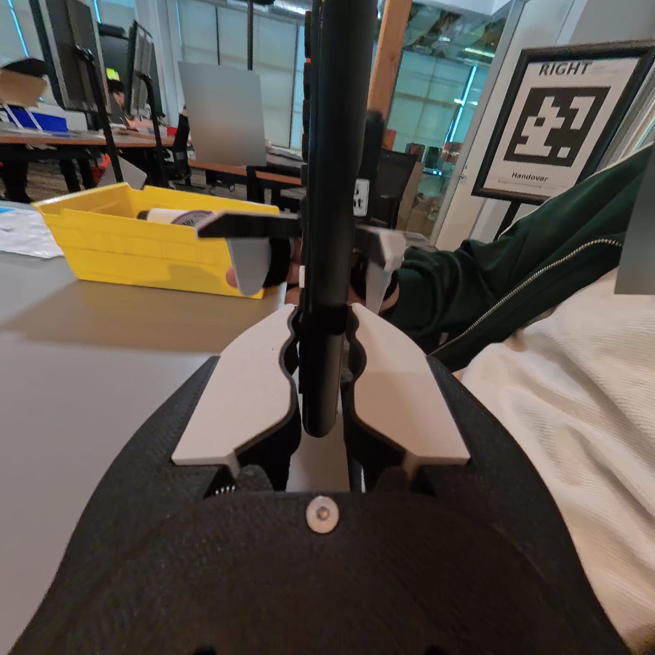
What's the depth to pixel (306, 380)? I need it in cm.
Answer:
13.2
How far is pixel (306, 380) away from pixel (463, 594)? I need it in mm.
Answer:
97
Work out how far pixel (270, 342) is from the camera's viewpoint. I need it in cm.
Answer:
10.0
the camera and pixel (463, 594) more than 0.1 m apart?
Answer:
No
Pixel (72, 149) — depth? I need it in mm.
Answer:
2076
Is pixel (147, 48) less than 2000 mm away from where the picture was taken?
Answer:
Yes
